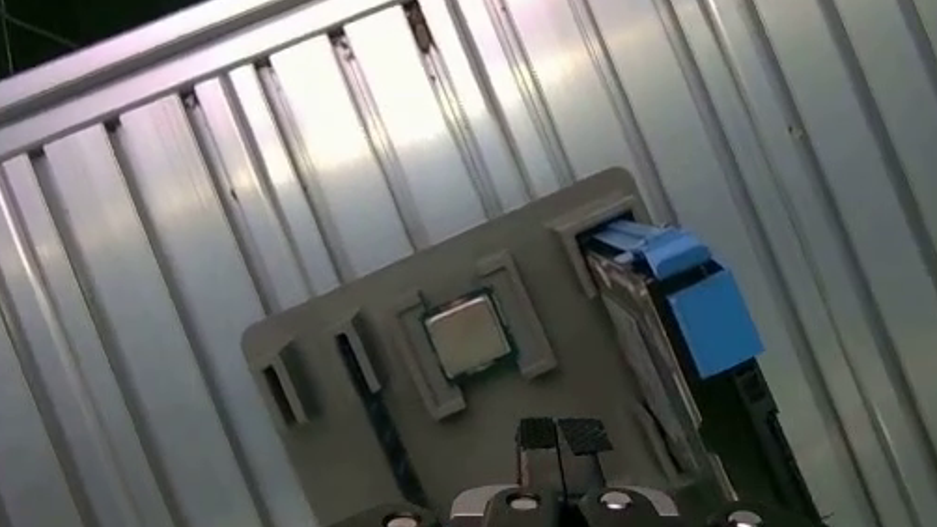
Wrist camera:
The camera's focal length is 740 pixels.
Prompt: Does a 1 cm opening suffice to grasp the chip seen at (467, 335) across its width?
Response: no

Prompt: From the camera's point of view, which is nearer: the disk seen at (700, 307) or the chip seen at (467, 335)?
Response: the disk

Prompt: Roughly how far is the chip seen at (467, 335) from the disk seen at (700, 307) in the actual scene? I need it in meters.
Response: 0.159 m

